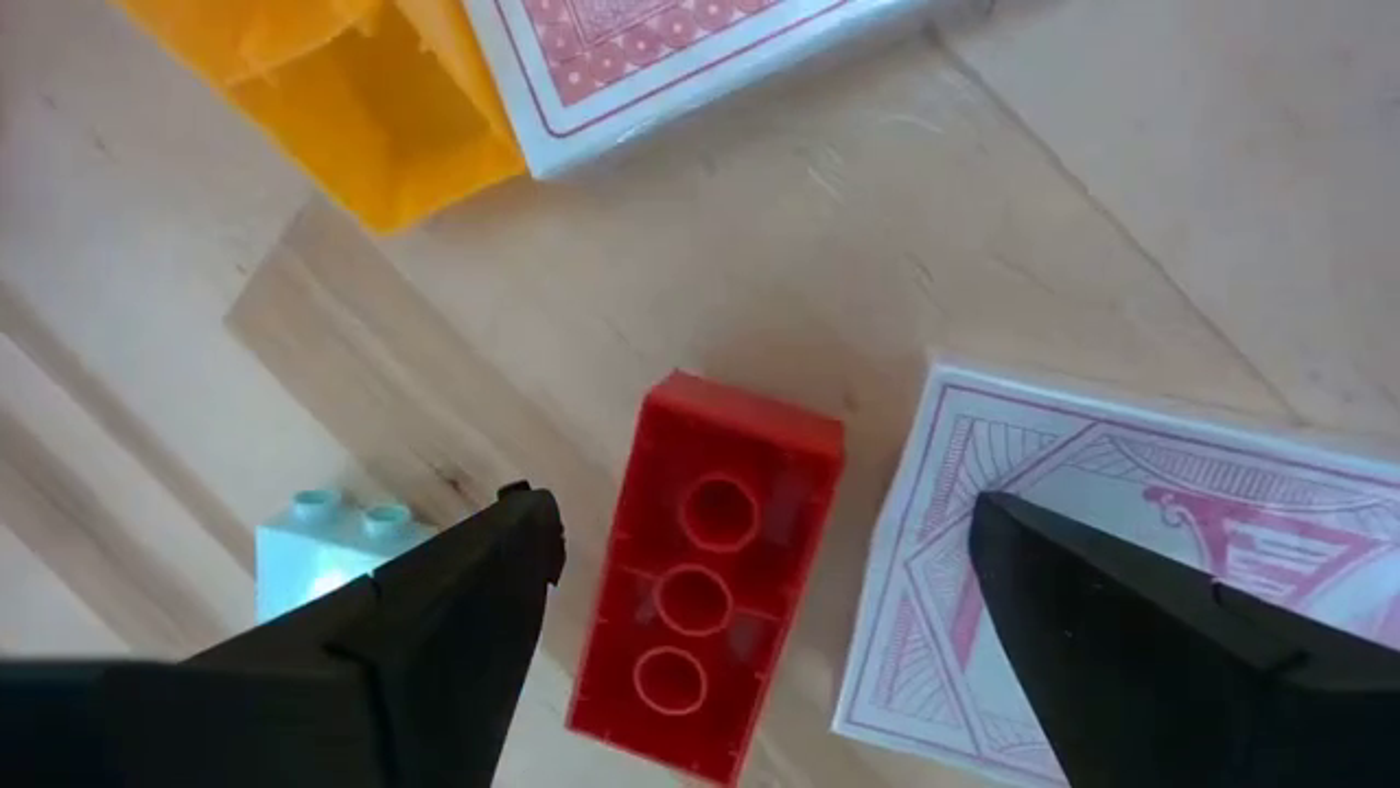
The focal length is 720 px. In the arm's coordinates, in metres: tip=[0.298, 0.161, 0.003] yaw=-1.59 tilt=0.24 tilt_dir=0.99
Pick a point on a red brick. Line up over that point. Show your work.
Red brick: at (705, 581)
Where the gripper would land: (769, 516)
Offset right in the picture ~ -0.010 m
Offset up in the picture ~ -0.012 m
Picture right, in the arm's axes = (cos(yaw), sin(yaw)) = (cos(-1.59), sin(-1.59)) = (-0.019, -1.000)
Picture up, in the arm's axes = (-sin(yaw), cos(yaw)) = (1.000, -0.019)
Move = offset right * picture right + offset up * picture up = -0.010 * (-0.019, -1.000) + (-0.012) * (1.000, -0.019) = (-0.012, 0.010) m
Target = tip + move = (0.298, 0.161) + (-0.012, 0.010) = (0.286, 0.171) m
Length of the move = sqrt((-0.012)**2 + 0.010**2) = 0.016 m
Lined up to begin with (within 0.02 m)? 0.016 < 0.02, so yes
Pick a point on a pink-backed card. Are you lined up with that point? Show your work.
Pink-backed card: at (1215, 515)
Where the gripper would land: (769, 516)
Offset right in the picture ~ 0.070 m
Offset up in the picture ~ -0.002 m
Picture right, in the arm's axes = (cos(yaw), sin(yaw)) = (cos(-1.59), sin(-1.59)) = (-0.019, -1.000)
Picture up, in the arm's axes = (-sin(yaw), cos(yaw)) = (1.000, -0.019)
Move = offset right * picture right + offset up * picture up = 0.070 * (-0.019, -1.000) + (-0.002) * (1.000, -0.019) = (-0.003, -0.070) m
Target = tip + move = (0.298, 0.161) + (-0.003, -0.070) = (0.295, 0.091) m
Length of the move = sqrt((-0.003)**2 + (-0.070)**2) = 0.070 m
Lined up (within 0.02 m)? 0.070 >= 0.02, so no
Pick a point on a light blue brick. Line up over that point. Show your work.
Light blue brick: at (329, 557)
Where the gripper would land: (769, 516)
Offset right in the picture ~ -0.084 m
Offset up in the picture ~ -0.018 m
Picture right, in the arm's axes = (cos(yaw), sin(yaw)) = (cos(-1.59), sin(-1.59)) = (-0.019, -1.000)
Picture up, in the arm's axes = (-sin(yaw), cos(yaw)) = (1.000, -0.019)
Move = offset right * picture right + offset up * picture up = -0.084 * (-0.019, -1.000) + (-0.018) * (1.000, -0.019) = (-0.016, 0.084) m
Target = tip + move = (0.298, 0.161) + (-0.016, 0.084) = (0.282, 0.245) m
Length of the move = sqrt((-0.016)**2 + 0.084**2) = 0.086 m
Lined up to begin with (within 0.02 m)? 0.086 >= 0.02, so no
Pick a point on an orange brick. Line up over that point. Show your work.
Orange brick: at (375, 88)
Where the gripper would land: (769, 516)
Offset right in the picture ~ -0.068 m
Offset up in the picture ~ 0.066 m
Picture right, in the arm's axes = (cos(yaw), sin(yaw)) = (cos(-1.59), sin(-1.59)) = (-0.019, -1.000)
Picture up, in the arm's axes = (-sin(yaw), cos(yaw)) = (1.000, -0.019)
Move = offset right * picture right + offset up * picture up = -0.068 * (-0.019, -1.000) + 0.066 * (1.000, -0.019) = (0.067, 0.067) m
Target = tip + move = (0.298, 0.161) + (0.067, 0.067) = (0.365, 0.228) m
Length of the move = sqrt(0.067**2 + 0.067**2) = 0.095 m
Lined up to begin with (within 0.02 m)? 0.095 >= 0.02, so no
